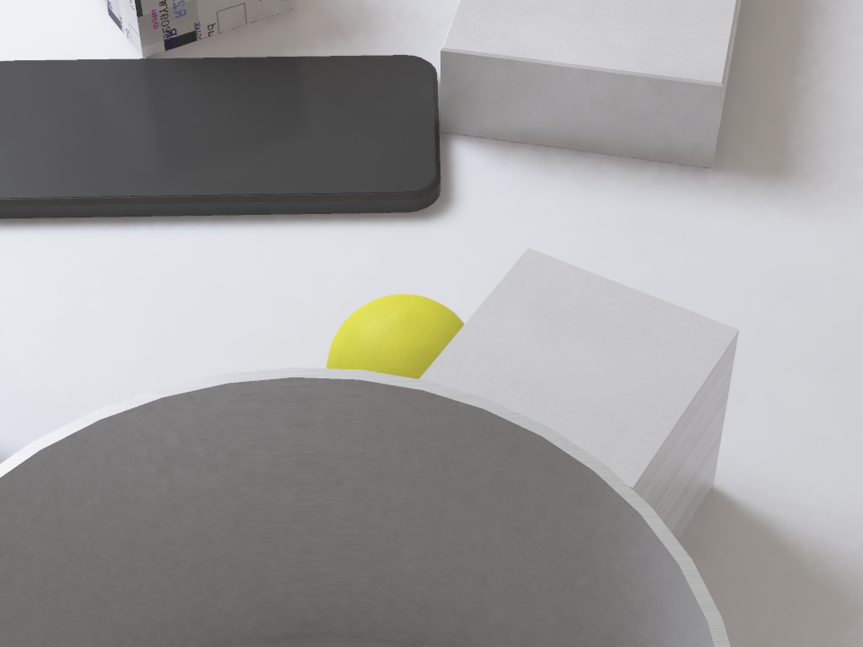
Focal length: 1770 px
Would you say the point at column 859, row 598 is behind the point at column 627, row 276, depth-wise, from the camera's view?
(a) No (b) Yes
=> a
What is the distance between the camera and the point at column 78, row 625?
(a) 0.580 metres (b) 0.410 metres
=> b
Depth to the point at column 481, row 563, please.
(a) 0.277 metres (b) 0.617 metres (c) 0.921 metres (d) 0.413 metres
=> d
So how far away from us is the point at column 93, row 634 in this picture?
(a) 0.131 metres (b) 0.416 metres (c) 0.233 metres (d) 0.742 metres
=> b
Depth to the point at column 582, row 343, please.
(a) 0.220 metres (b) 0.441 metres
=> b
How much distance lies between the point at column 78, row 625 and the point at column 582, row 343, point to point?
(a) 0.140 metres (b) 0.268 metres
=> a
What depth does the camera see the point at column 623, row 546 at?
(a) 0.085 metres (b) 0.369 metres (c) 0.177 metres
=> b
